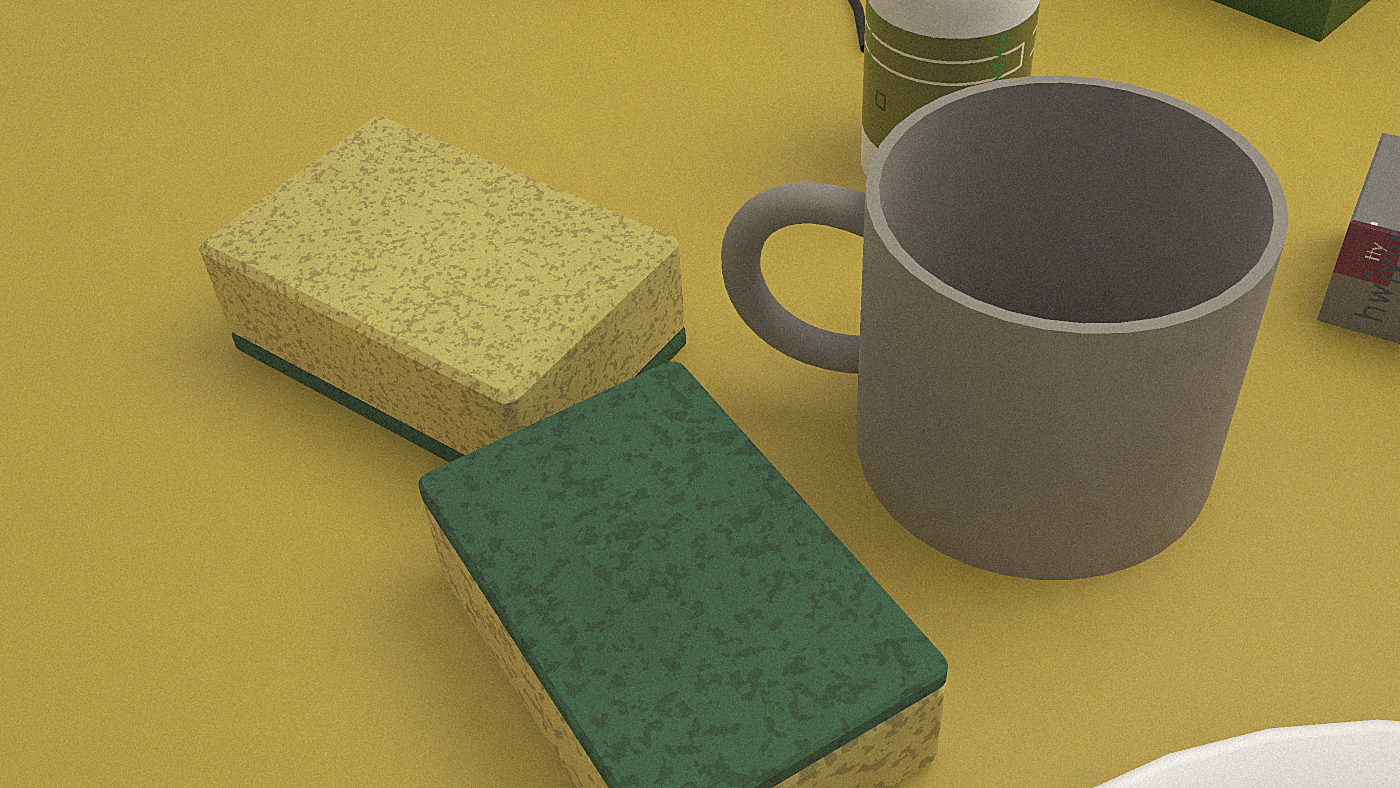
the spot at pixel (668,510) observed depth ... 13.0 inches.
the mug at (1048,239) observed depth ... 15.4 inches.
the sponge at (444,289) observed depth ... 14.9 inches.
the spot at pixel (516,126) observed depth ... 19.5 inches.
the spot at pixel (594,635) observed depth ... 12.1 inches.
the spot at pixel (1135,522) observed depth ... 13.5 inches.
viewer distance to the spot at pixel (1229,463) ... 14.8 inches.
